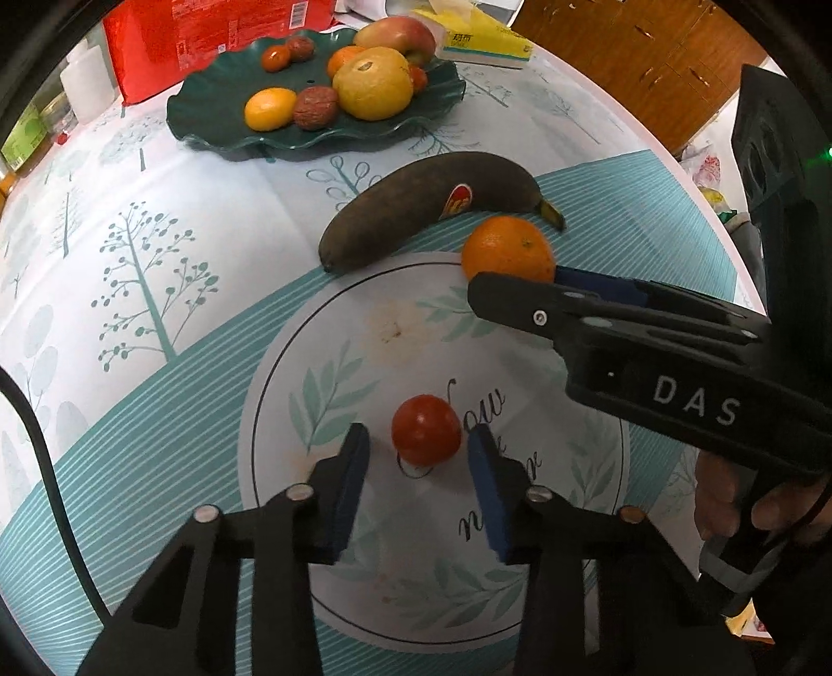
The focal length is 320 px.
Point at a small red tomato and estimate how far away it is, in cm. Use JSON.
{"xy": [426, 423], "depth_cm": 11.3}
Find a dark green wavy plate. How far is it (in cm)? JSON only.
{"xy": [197, 122], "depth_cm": 13.9}
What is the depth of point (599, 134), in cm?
26.5
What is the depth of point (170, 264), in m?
0.13
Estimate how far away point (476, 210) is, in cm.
17.7
